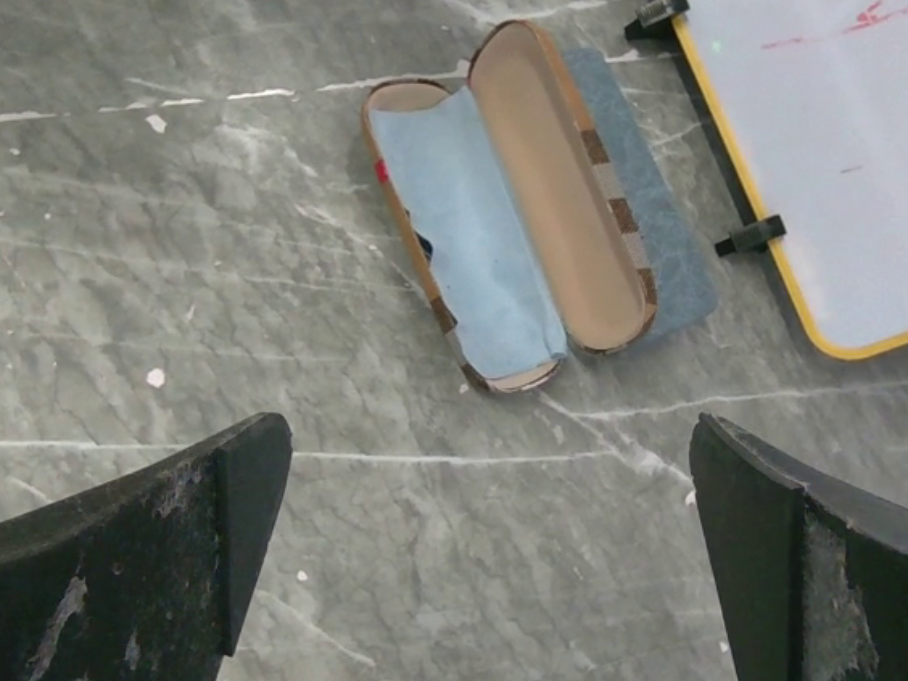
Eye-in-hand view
> Estimate the distance between the fingertips and the light-blue cloth @ x=445, y=168. Answer in m.
0.211 meters
